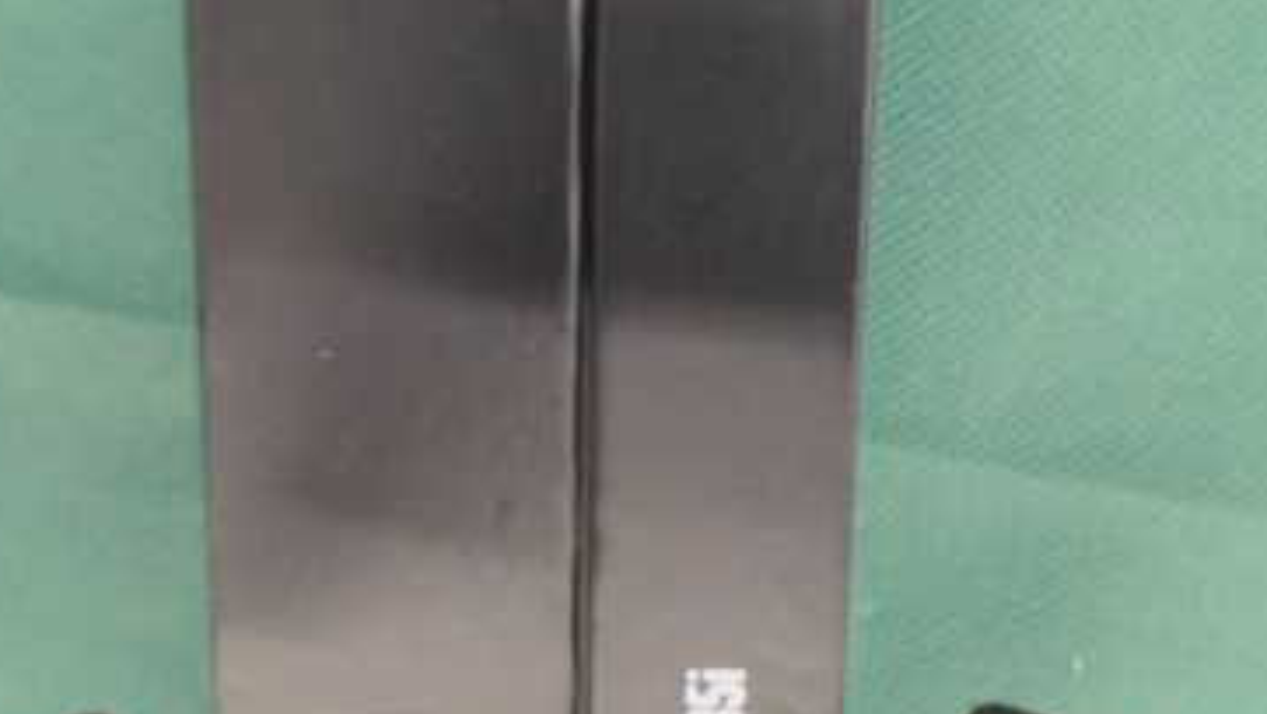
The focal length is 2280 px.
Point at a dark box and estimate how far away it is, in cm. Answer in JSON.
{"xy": [533, 680], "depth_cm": 18.1}
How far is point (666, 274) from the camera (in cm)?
17.0
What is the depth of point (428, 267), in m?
0.171
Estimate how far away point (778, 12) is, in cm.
16.3
